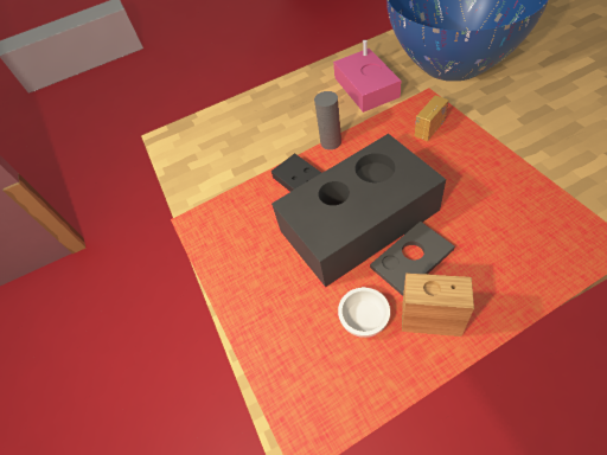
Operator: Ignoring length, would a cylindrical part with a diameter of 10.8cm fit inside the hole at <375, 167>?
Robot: no
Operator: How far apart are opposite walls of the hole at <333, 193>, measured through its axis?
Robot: approx. 4.0cm
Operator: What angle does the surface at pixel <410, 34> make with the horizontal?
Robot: approx. 78°
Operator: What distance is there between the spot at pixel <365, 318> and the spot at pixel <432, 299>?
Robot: approx. 10.2cm
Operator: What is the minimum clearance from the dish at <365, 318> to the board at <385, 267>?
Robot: approx. 2.5cm
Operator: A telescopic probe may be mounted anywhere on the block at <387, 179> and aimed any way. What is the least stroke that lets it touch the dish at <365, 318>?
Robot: approx. 3.2cm
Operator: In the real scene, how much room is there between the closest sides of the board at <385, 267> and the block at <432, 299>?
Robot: approx. 1.0cm
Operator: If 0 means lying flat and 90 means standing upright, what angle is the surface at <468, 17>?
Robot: approx. 54°
